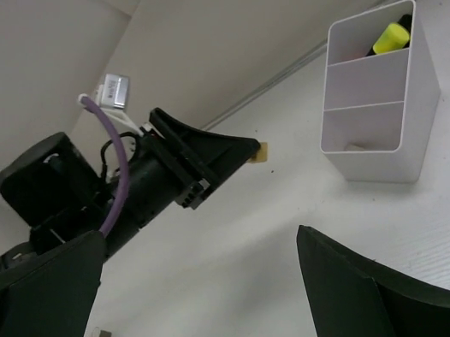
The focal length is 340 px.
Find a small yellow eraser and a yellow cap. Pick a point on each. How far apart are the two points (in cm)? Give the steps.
Small yellow eraser: at (260, 156), depth ≈ 37.6 cm
Yellow cap: at (395, 36), depth ≈ 34.4 cm
Offset across the image ≈ 18.1 cm
Depth offset = 37.6 - 34.4 = 3.2 cm
Total distance = sqrt(offset across the image^2 + depth offset^2) = sqrt(18.1^2 + 3.2^2) = 18.4 cm
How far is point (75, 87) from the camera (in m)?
0.700
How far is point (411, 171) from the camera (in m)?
0.375
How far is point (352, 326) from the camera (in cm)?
9.3
